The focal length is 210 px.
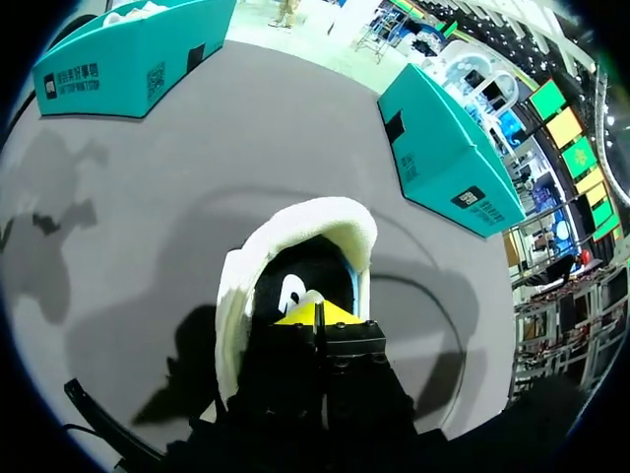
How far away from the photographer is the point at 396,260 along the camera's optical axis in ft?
0.833

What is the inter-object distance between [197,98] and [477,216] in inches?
21.30

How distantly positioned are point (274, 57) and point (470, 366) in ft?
2.479

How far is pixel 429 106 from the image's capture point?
0.878ft

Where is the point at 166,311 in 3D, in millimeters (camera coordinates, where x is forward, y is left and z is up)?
(128, 123, -69)

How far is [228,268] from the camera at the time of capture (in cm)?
15.9

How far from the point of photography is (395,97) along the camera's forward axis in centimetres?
36.5

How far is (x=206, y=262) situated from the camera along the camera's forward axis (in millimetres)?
160

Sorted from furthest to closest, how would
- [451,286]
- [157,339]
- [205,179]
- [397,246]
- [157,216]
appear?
[451,286]
[397,246]
[205,179]
[157,216]
[157,339]

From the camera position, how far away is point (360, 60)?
9.827ft

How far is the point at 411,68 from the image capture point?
314 mm

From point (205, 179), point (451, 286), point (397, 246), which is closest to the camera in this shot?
point (205, 179)

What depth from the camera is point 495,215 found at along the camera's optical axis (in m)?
0.327

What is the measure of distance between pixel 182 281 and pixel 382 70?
4756 mm

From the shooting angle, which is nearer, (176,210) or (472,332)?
(176,210)

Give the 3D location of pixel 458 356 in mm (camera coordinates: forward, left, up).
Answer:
(242, -238, -218)

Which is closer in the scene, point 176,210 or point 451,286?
point 176,210

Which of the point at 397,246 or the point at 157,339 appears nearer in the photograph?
the point at 157,339

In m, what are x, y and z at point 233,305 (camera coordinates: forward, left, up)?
(0.096, 0.043, -0.041)

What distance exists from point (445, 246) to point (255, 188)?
0.321 meters

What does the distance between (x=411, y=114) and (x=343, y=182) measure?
205 mm

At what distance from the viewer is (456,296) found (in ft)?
0.947

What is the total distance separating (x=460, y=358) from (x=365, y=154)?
38.8 cm
